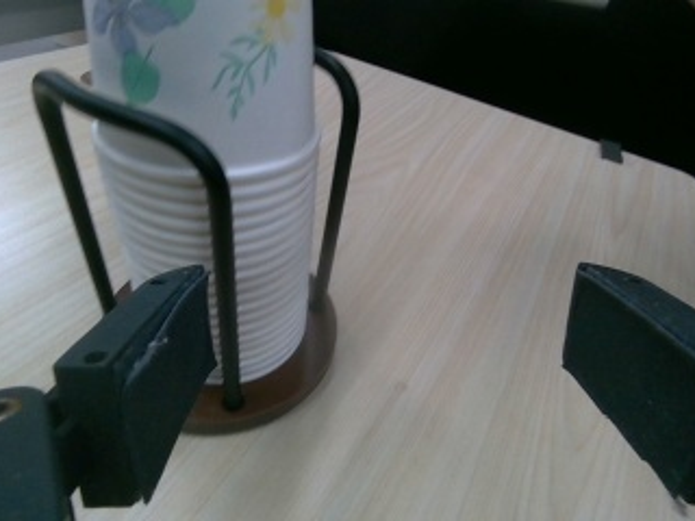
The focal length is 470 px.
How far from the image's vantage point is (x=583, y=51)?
2.595 feet

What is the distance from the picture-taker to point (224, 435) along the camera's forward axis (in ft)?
0.624

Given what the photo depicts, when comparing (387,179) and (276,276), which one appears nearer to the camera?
(276,276)

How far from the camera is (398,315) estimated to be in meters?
0.256

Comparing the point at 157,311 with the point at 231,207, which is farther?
the point at 231,207

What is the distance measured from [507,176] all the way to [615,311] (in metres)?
0.338

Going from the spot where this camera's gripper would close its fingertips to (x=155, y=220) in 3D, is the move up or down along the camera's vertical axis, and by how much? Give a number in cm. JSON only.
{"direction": "up", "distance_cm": 2.0}

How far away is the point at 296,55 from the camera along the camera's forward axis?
13.0 cm

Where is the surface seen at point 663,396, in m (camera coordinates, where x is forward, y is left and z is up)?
(0.070, -0.047, -0.020)

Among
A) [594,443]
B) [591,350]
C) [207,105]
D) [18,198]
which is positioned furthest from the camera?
[18,198]

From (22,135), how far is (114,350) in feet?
1.155

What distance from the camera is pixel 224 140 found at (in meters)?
0.127

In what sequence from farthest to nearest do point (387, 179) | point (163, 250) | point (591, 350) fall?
point (387, 179) > point (163, 250) > point (591, 350)

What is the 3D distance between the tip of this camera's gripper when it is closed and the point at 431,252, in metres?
0.194

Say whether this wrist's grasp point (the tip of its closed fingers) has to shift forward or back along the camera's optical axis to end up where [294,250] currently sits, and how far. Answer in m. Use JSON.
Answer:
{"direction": "forward", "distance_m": 0.057}

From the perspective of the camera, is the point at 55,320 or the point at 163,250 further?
the point at 55,320

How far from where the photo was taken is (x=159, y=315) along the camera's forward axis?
0.076 m

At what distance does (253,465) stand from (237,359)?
0.047 meters

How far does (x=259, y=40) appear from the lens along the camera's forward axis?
0.117 m

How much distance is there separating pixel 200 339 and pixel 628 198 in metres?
0.418

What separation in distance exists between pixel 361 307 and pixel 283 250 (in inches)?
4.05

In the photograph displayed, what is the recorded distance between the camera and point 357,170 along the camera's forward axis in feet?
1.205

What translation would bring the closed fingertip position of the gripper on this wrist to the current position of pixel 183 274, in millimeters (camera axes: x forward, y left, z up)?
(-25, 40, 5)

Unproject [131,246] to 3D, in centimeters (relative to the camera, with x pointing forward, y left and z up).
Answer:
(15.6, 7.2, 0.5)

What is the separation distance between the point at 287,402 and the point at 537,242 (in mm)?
221

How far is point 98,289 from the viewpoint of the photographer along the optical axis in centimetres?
18.7

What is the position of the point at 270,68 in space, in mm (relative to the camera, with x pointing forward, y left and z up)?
(123, 20, 50)
